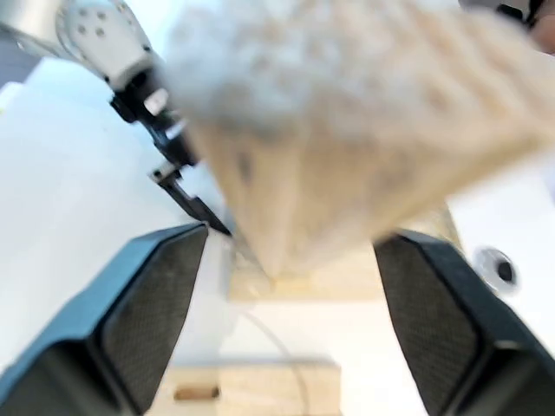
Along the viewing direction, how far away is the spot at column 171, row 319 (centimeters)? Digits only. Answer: 7.4
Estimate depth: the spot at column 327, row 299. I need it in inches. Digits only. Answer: 9.3
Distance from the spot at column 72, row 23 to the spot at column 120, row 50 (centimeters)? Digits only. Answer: 3.1
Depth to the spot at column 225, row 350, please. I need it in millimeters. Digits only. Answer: 207
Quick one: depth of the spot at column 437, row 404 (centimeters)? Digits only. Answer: 6.2
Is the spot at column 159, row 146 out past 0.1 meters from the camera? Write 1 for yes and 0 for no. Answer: 1
